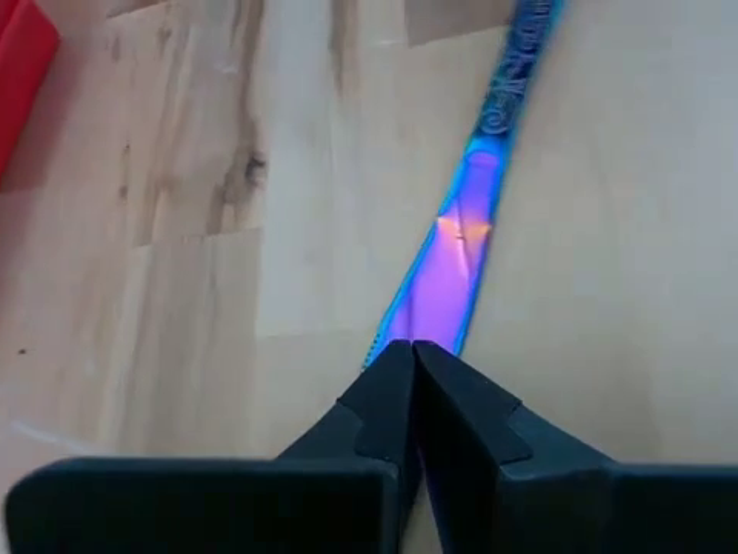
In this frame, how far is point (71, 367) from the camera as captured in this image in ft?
0.420

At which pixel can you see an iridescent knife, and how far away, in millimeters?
(466, 245), 111 millimeters

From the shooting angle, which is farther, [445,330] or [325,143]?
[325,143]

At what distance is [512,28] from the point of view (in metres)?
0.127

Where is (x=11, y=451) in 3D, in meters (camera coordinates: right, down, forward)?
(-0.092, 0.045, 0.124)

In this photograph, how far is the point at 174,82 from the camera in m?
0.156

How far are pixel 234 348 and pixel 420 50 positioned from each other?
93 mm

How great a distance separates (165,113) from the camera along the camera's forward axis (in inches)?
6.00

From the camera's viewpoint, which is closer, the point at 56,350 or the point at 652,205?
the point at 652,205

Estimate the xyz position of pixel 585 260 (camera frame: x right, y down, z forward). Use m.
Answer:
(0.045, -0.003, 0.105)

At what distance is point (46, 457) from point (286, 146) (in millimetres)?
100

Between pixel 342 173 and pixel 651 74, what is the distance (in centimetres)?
7.6

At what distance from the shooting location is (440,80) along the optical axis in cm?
13.0

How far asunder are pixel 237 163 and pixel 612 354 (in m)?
0.105

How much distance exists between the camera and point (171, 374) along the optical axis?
0.119 meters

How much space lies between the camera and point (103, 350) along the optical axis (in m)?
0.127

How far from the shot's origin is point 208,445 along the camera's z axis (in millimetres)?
111
